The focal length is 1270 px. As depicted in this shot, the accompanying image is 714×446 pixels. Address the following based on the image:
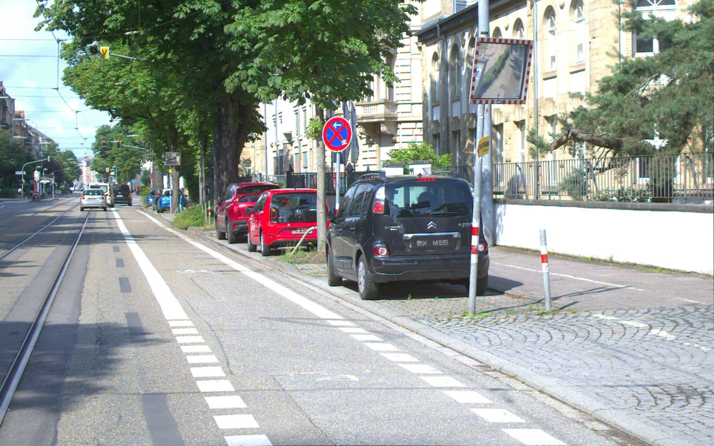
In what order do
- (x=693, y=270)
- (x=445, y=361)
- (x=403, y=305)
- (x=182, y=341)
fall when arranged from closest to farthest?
1. (x=445, y=361)
2. (x=182, y=341)
3. (x=403, y=305)
4. (x=693, y=270)

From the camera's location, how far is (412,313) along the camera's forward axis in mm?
15800

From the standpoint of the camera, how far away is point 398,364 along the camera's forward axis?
11479 millimetres

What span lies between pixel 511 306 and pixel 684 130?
1505 centimetres

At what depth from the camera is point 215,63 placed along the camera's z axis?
40978mm

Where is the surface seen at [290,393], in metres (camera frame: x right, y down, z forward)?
(-0.49, 1.33, 9.70)

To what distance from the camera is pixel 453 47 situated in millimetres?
53843

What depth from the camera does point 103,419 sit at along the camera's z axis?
8.44 meters

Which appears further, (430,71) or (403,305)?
(430,71)

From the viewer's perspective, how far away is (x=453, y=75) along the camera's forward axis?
54.2 meters

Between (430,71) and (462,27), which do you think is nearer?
(462,27)

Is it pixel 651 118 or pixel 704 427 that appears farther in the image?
pixel 651 118

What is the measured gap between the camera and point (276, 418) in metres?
8.62

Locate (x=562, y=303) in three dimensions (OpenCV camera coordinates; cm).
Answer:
(265, 107, 1623)

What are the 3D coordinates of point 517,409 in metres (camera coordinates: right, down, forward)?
(1.19, 1.39, 9.29)

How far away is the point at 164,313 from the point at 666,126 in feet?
59.3

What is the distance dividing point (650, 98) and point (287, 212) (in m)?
9.65

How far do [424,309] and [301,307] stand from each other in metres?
1.65

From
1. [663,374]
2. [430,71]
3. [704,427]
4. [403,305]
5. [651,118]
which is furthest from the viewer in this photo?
[430,71]

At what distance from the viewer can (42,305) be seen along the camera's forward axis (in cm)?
1676

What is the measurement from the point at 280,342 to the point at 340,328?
1638mm

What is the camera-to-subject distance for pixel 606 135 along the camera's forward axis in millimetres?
30482

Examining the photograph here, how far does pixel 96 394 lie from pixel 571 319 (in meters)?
6.65
